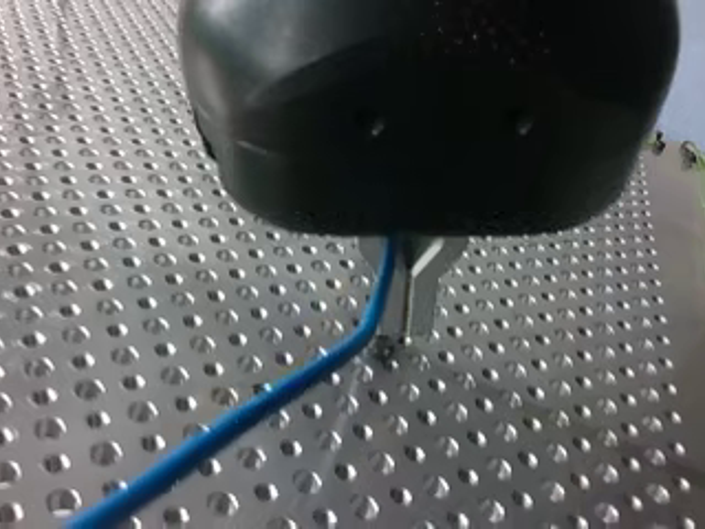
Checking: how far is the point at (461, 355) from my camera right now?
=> approximately 0.289 meters
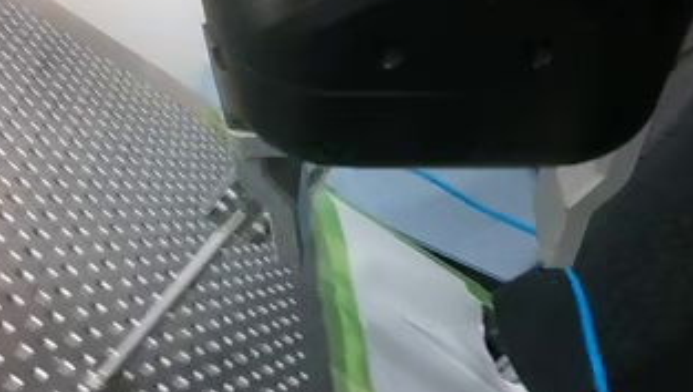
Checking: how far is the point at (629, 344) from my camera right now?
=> approximately 0.729 meters
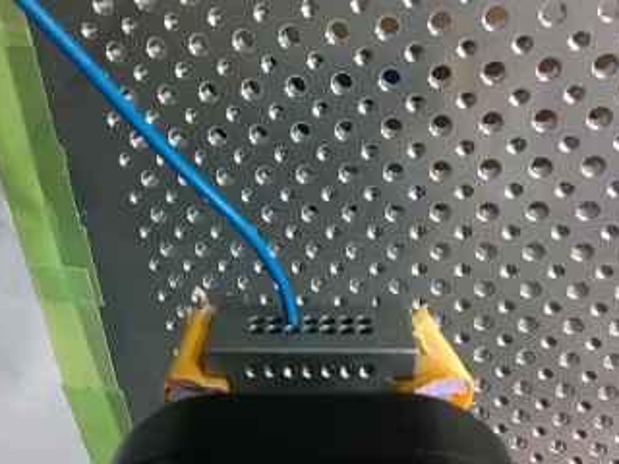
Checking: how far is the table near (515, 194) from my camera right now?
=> approximately 0.255 meters
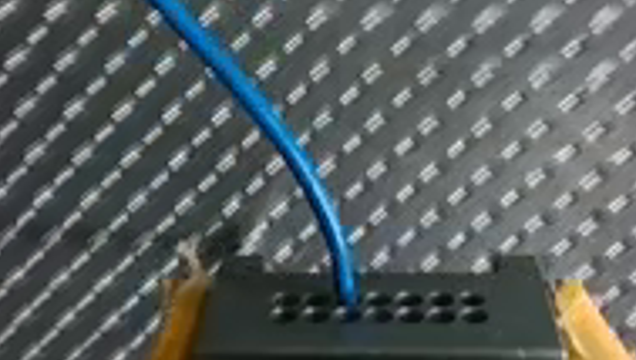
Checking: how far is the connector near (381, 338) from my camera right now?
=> approximately 0.114 meters
